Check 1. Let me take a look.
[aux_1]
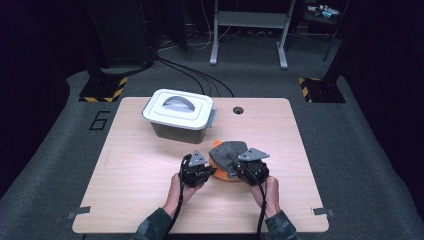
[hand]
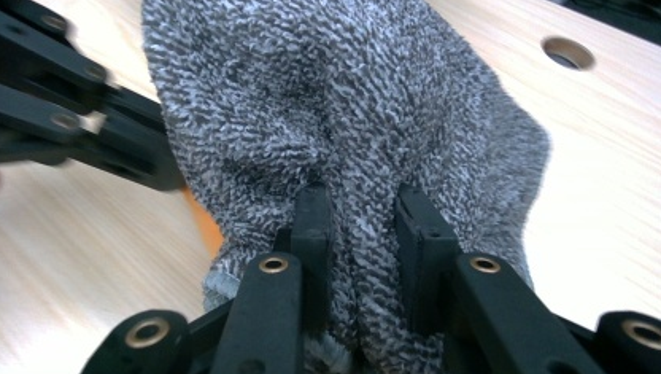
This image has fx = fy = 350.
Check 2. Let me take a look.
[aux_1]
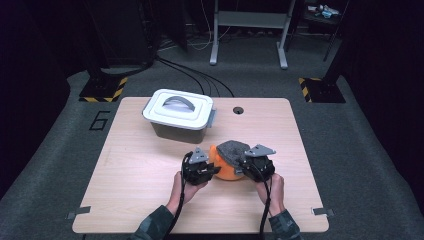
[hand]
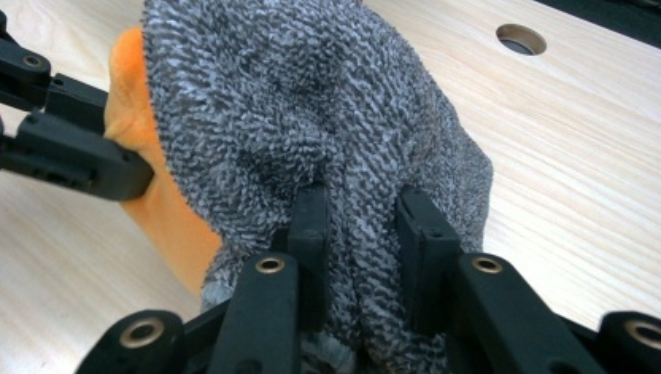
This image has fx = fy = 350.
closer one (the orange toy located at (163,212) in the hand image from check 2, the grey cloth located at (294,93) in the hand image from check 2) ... The grey cloth.
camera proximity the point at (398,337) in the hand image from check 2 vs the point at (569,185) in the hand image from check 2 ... The point at (398,337) in the hand image from check 2.
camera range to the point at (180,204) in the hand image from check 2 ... 112 mm.
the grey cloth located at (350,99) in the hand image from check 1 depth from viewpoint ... 87 mm.
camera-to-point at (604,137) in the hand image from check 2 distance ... 279 mm.
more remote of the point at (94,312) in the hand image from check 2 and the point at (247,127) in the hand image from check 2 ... The point at (94,312) in the hand image from check 2.
